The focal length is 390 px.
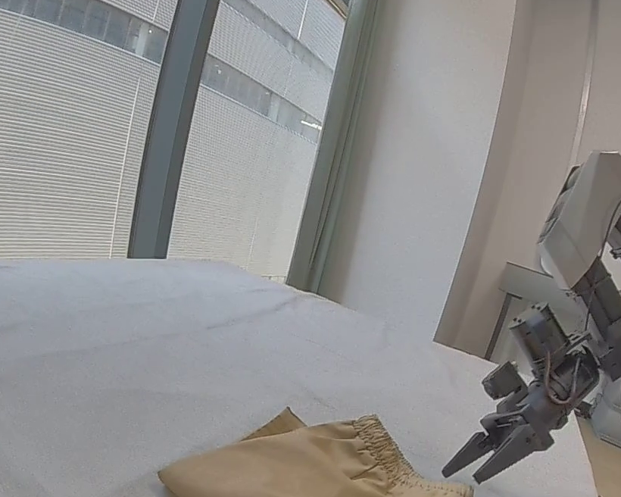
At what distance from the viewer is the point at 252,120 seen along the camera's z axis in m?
1.881

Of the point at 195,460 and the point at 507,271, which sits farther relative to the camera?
the point at 507,271

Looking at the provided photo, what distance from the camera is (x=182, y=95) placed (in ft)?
4.728

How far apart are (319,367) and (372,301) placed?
152.1 centimetres

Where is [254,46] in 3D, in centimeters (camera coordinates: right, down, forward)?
(-23.9, -95.2, 178.8)

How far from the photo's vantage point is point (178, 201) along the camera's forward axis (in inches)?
62.84

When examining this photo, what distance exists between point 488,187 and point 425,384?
5.647 feet

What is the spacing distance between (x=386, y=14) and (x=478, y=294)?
179.8cm

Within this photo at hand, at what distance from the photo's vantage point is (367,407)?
22.99 inches

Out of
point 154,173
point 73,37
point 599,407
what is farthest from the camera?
point 599,407

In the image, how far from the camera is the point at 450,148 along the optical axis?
2.080m

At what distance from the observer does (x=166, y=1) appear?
142.5cm

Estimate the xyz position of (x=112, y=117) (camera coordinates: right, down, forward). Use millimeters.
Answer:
(-708, -512, 1348)

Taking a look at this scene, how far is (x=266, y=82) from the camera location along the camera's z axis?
6.248 ft

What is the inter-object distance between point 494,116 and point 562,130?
0.814 meters

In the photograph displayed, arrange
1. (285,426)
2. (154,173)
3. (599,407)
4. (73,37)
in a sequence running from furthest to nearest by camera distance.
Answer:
(599,407), (154,173), (73,37), (285,426)

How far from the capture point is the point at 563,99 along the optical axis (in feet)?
7.916

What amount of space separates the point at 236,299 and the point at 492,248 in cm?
202.3

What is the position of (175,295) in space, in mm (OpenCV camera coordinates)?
(-345, 113, 965)

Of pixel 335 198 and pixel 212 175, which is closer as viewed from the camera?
pixel 212 175

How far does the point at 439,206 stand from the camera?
209.4 centimetres

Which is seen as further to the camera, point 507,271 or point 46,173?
point 507,271

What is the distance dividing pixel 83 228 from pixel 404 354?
1.196 metres
